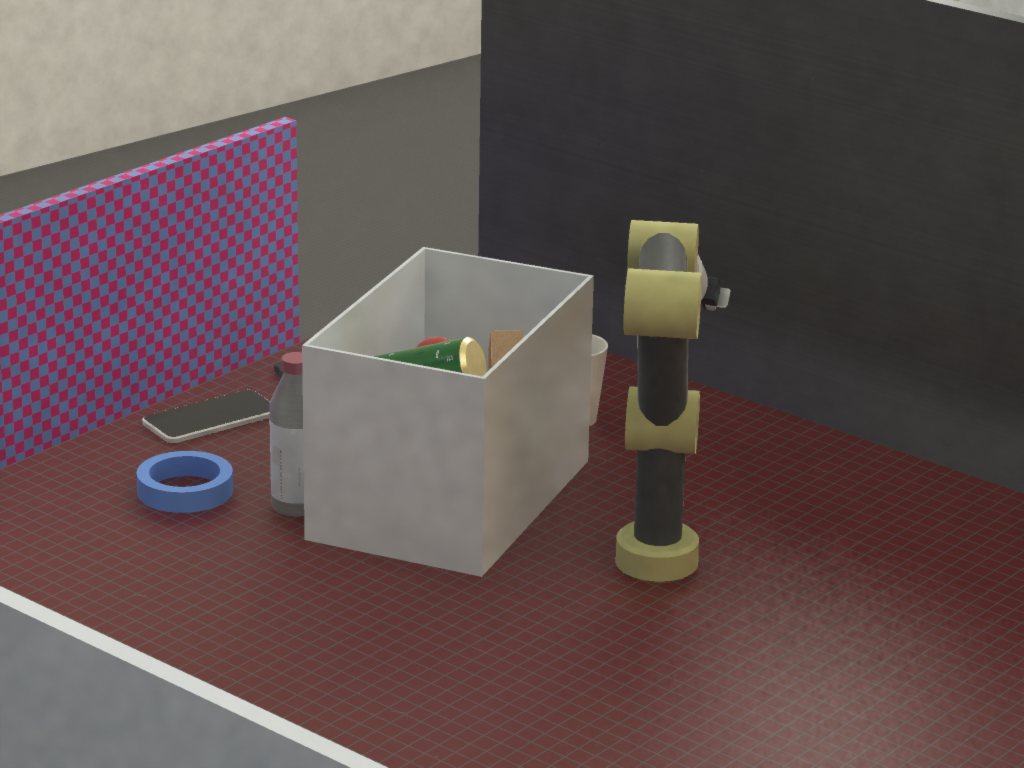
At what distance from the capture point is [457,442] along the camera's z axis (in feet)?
9.755

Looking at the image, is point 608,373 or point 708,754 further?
point 608,373

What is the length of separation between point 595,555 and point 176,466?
481 millimetres

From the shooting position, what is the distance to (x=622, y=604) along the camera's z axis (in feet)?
9.755

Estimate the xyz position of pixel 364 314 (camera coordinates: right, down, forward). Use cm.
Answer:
(-15.5, -7.3, 312.6)

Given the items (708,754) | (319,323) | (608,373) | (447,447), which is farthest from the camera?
(319,323)

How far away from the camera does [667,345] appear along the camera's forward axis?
2.860 meters

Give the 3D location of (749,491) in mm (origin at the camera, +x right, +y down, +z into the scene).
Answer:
(257, 116, 3213)

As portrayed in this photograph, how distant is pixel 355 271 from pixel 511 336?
2928 millimetres

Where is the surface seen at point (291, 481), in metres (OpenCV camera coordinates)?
(-0.232, 0.102, 3.124)

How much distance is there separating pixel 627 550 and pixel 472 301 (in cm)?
38.7

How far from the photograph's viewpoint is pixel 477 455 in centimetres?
297.0

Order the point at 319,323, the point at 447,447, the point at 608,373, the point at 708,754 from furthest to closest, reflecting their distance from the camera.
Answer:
the point at 319,323, the point at 608,373, the point at 447,447, the point at 708,754

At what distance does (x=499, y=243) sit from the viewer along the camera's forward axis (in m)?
3.781

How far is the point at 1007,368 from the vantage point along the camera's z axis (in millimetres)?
3331

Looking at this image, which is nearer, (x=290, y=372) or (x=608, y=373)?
(x=290, y=372)

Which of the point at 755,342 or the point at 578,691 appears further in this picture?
the point at 755,342

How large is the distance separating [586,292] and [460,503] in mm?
309

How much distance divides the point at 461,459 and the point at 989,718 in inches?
23.05

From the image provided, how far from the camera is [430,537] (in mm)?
3029

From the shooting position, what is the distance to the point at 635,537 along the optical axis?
3030 mm

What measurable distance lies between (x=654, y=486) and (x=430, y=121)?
3997 millimetres

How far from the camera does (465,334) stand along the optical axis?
10.734 feet
